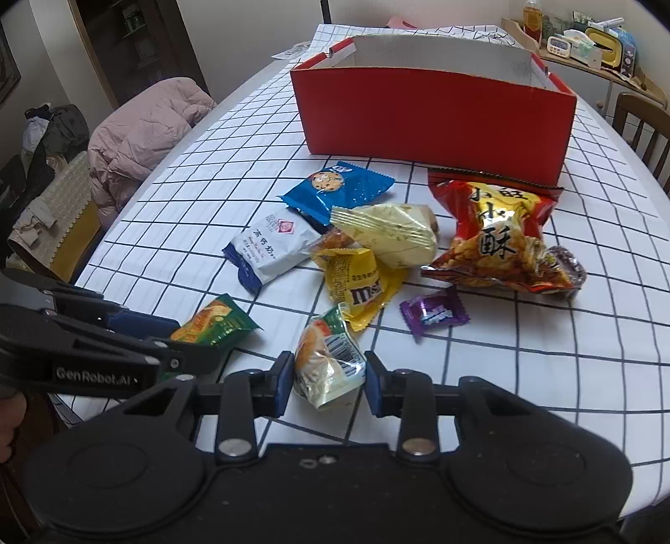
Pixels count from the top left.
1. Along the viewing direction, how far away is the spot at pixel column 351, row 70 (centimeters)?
23.8 centimeters
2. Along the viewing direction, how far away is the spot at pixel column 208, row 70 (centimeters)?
107.8 centimeters
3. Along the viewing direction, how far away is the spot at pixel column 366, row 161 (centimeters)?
32.0 centimeters
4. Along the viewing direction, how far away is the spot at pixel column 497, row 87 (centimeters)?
19.7 centimeters
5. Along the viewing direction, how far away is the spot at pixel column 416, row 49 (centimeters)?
35.1 centimeters
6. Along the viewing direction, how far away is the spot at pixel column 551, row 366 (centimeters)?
16.1 centimeters
